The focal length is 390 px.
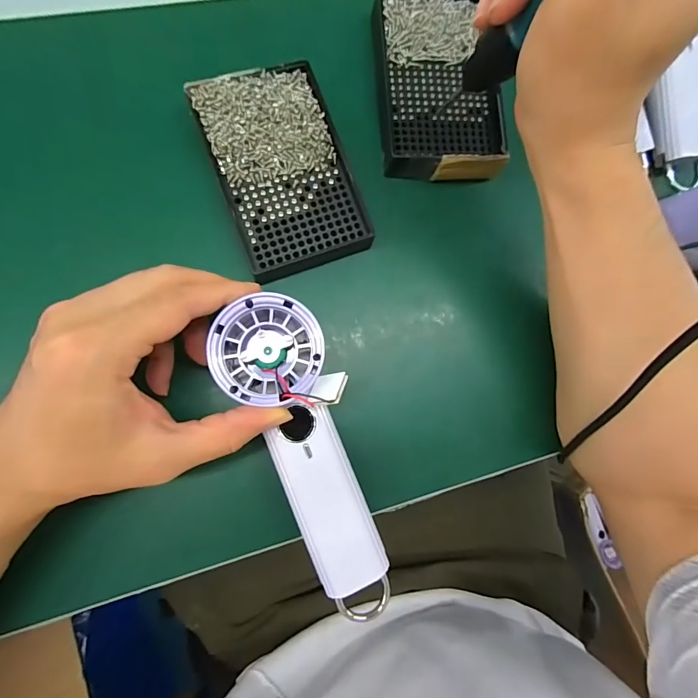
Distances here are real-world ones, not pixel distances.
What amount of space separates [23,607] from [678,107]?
57.0cm

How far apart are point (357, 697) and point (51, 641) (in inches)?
10.41

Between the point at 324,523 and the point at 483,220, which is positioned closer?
the point at 324,523

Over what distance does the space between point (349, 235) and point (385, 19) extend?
164 mm

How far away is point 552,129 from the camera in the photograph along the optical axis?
0.626 feet

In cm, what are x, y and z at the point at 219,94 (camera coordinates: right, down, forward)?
(-8.6, -17.0, 25.8)

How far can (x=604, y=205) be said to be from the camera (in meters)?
0.196

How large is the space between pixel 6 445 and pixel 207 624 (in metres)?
0.324

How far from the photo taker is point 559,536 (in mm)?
468

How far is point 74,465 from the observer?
169mm

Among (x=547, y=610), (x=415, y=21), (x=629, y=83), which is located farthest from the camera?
(x=547, y=610)

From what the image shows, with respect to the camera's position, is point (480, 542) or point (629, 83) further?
point (480, 542)

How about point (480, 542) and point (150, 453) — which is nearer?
point (150, 453)

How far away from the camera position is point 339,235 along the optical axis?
0.270 meters

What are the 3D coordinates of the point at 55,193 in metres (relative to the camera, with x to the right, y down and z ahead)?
(-0.484, -0.256, 0.636)

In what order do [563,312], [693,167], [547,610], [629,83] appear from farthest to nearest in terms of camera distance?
[547,610], [693,167], [563,312], [629,83]

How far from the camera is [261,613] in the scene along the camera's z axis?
384 mm

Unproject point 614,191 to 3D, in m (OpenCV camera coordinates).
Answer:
(0.131, -0.078, 0.191)

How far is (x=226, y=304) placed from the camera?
0.678 feet

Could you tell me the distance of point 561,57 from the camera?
0.160 metres

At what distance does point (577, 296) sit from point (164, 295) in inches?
8.93

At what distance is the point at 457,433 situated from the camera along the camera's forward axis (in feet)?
0.966

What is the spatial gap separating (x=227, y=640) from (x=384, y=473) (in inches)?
10.92
